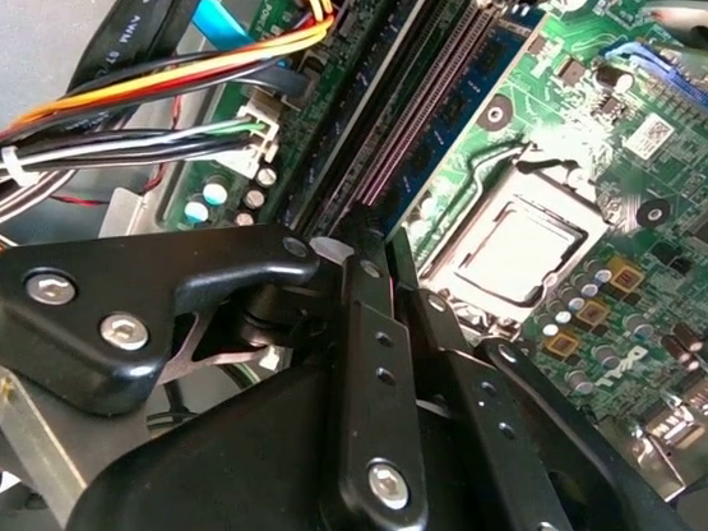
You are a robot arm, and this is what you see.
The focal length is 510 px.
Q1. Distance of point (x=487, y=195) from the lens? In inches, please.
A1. 7.0 in.

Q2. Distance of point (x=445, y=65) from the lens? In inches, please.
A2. 6.0 in.

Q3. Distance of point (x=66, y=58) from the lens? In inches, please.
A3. 6.5 in.

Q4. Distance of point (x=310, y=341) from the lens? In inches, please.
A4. 4.4 in.

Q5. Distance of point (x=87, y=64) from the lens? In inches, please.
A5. 4.1 in.

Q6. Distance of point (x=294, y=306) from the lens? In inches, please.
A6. 4.4 in.

